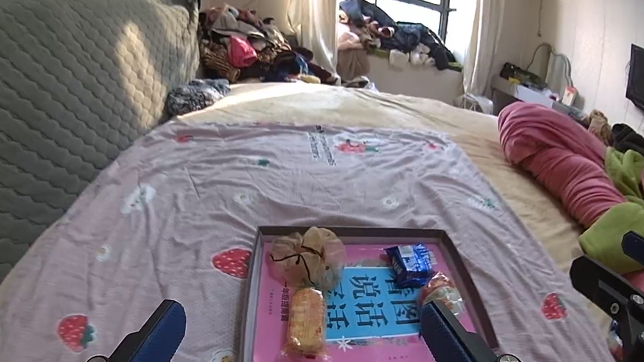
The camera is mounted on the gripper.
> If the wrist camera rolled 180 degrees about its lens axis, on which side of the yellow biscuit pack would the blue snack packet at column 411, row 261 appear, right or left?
left
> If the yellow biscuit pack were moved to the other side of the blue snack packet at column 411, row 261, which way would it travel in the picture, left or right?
right
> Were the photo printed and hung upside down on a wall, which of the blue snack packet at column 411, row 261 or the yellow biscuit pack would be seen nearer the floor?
the blue snack packet
